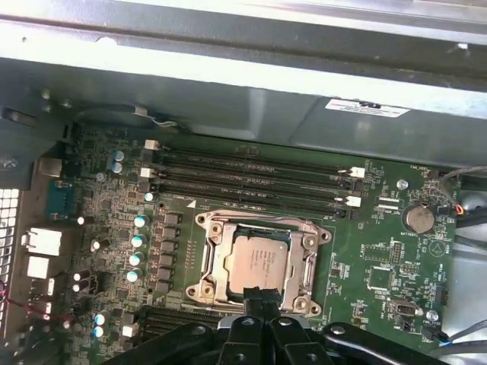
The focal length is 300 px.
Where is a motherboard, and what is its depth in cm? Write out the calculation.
Pixel: (192, 220)
Edges: (75, 244), (451, 244)
Size in the image = 451 − 75 = 376 px
Actual size ≈ 29.2 cm
Distance = focal length × actual size / size in the image = 300 × 29.2 / 376 = 23.3 cm
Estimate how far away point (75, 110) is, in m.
0.199
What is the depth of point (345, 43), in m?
0.082
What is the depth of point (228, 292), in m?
0.229
